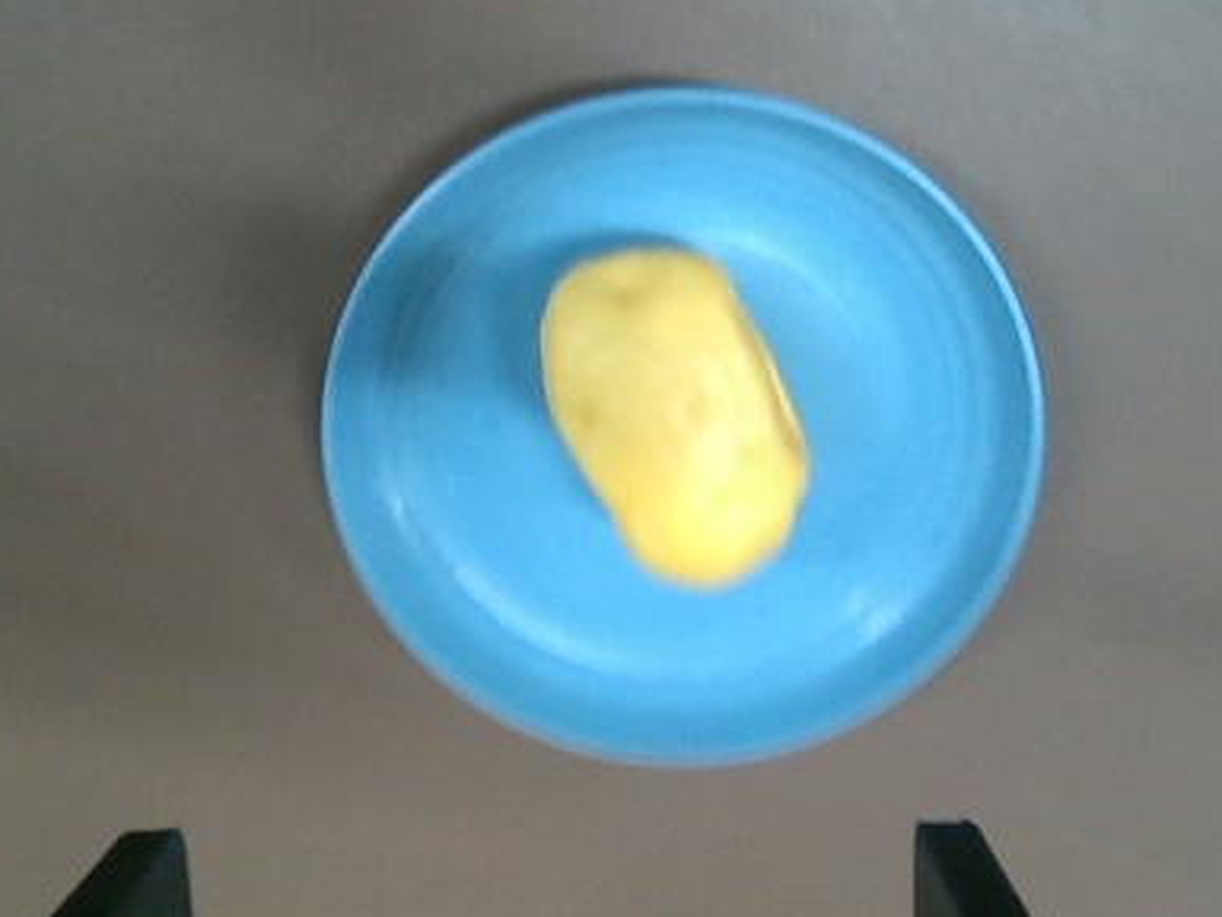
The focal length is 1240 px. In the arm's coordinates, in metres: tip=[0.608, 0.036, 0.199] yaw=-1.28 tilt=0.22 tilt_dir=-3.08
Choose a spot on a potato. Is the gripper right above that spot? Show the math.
Potato: pixel (679, 415)
Where the gripper would land: (613, 450)
Error right in the picture ≈ 0.016 m
Error up in the picture ≈ 0.009 m
Picture right, in the arm's axes = (cos(yaw), sin(yaw)) = (cos(-1.28), sin(-1.28)) = (0.287, -0.958)
Picture up, in the arm's axes = (-sin(yaw), cos(yaw)) = (0.958, 0.287)
Move = error right × picture right + error up × picture up = 0.016 × (0.287, -0.958) + 0.009 × (0.958, 0.287) = (0.013, -0.013) m
Goal = tip + move = (0.608, 0.036) + (0.013, -0.013) = (0.621, 0.023) m
Length of the move = √(0.013² + (-0.013)²) = 0.018 m
Lined up (within 0.02 m)? 0.018 < 0.02, so yes
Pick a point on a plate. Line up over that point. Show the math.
Plate: pixel (914, 367)
Where the gripper would land: (613, 450)
Error right in the picture ≈ 0.080 m
Error up in the picture ≈ 0.007 m
Picture right, in the arm's axes = (cos(yaw), sin(yaw)) = (cos(-1.28), sin(-1.28)) = (0.287, -0.958)
Picture up, in the arm's axes = (-sin(yaw), cos(yaw)) = (0.958, 0.287)
Move = error right × picture right + error up × picture up = 0.080 × (0.287, -0.958) + 0.007 × (0.958, 0.287) = (0.030, -0.075) m
Goal = tip + move = (0.608, 0.036) + (0.030, -0.075) = (0.638, -0.039) m
Length of the move = √(0.030² + (-0.075)²) = 0.081 m
Lined up before the move (within 0.02 m)? 0.081 ≥ 0.02, so no
